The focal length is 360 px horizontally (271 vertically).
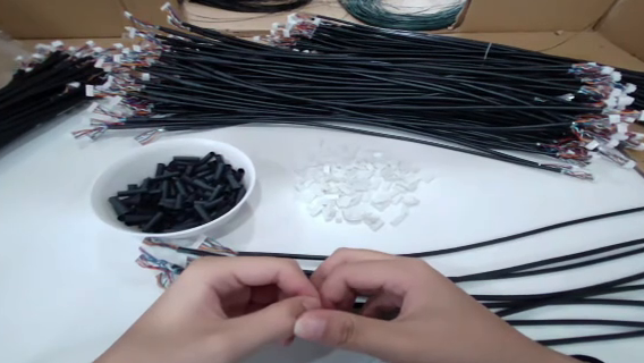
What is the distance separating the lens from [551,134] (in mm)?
361

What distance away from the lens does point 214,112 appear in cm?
38.8

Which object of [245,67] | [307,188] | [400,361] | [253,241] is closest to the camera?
[400,361]

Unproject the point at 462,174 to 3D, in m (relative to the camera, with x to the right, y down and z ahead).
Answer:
(0.135, -0.010, 0.337)

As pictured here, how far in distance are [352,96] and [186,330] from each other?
1.028 ft

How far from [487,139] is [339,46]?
0.257m

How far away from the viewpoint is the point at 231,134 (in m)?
0.372

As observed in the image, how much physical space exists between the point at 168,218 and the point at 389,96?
0.864ft

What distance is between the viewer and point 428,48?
1.463 ft

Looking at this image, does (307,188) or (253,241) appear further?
(307,188)

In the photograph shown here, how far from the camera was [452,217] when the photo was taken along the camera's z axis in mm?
305

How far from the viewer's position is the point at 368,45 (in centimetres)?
46.4

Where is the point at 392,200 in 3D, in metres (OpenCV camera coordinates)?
(0.063, 0.021, 0.317)

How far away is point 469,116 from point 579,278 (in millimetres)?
214

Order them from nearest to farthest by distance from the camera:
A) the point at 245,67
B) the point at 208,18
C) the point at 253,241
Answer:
the point at 253,241 < the point at 245,67 < the point at 208,18

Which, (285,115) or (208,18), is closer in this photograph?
(285,115)

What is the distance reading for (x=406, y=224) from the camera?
0.985ft

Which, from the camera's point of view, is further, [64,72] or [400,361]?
[64,72]

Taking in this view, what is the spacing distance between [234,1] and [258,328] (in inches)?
25.79

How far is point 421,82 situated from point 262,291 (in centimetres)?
30.5

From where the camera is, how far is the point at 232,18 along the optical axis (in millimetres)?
541

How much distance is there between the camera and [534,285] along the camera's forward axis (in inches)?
10.21

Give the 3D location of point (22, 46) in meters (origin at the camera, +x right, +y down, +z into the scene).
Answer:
(-0.381, -0.228, 0.460)
